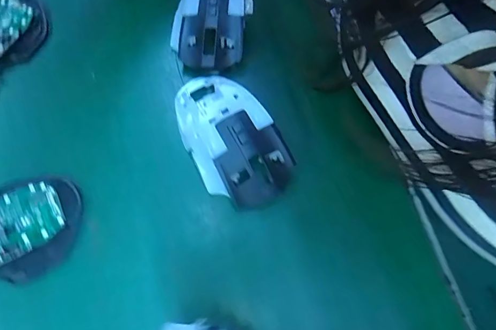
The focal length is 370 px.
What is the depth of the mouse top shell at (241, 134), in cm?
28.6
